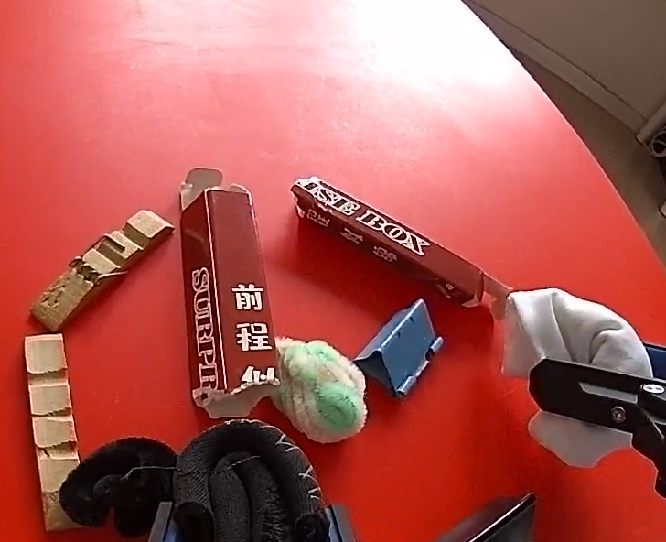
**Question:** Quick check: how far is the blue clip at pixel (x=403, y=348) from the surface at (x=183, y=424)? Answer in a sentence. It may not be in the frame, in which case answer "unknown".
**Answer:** My estimate is 7.7cm.

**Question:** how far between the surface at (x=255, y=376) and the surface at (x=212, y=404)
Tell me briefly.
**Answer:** Just about 1.5cm.

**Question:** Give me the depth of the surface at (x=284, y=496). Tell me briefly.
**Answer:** Roughly 11.1cm from the viewpoint.

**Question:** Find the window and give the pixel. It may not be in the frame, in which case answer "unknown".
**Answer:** unknown

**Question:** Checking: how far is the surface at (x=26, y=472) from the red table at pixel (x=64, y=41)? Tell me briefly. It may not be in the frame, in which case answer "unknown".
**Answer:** Approximately 21.6cm.

